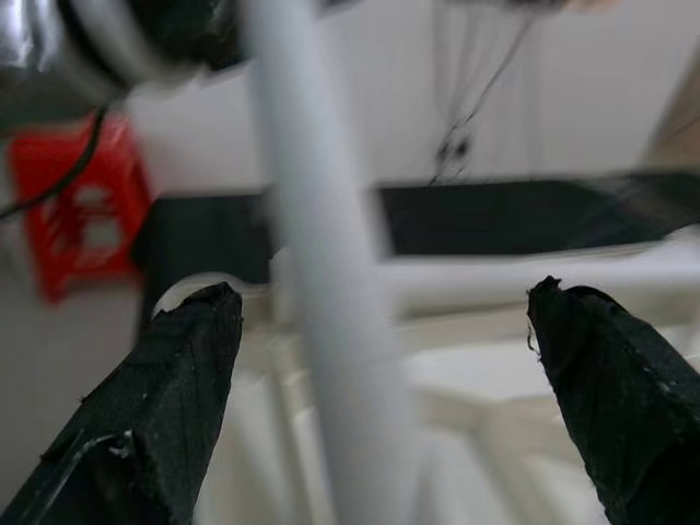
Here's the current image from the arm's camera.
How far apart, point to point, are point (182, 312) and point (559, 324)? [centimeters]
7.6
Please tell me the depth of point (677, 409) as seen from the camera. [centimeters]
6.2
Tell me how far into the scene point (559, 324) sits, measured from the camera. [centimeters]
9.3
